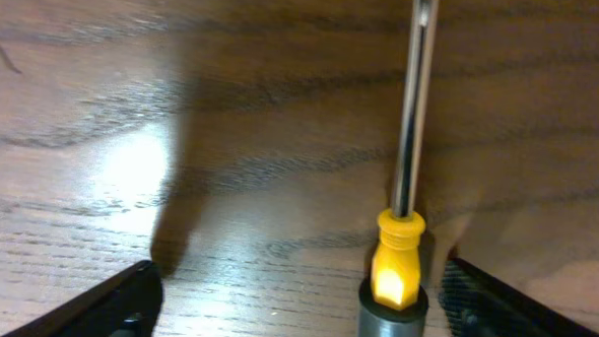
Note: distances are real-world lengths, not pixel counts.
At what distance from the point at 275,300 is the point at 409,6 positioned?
3.42 inches

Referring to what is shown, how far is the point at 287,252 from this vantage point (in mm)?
94

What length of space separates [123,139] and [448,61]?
0.254 feet

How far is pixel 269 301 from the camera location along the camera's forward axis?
0.102 meters

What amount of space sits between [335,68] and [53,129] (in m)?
0.070

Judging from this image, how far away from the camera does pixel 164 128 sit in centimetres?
7.9

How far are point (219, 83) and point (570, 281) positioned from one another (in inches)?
4.39

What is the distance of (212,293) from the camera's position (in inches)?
3.98

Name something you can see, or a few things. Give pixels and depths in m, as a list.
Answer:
- screwdriver [400,259]: 0.081 m

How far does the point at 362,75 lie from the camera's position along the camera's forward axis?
72mm

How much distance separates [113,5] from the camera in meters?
0.067

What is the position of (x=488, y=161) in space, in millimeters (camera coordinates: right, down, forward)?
(46, -2, 80)

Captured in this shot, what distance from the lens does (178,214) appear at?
0.089 meters

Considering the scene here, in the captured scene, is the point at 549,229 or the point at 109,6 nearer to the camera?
the point at 109,6

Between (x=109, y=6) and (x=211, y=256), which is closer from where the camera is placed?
(x=109, y=6)

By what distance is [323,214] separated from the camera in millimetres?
88

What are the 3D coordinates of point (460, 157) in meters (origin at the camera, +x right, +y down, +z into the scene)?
(0.039, -0.003, 0.080)
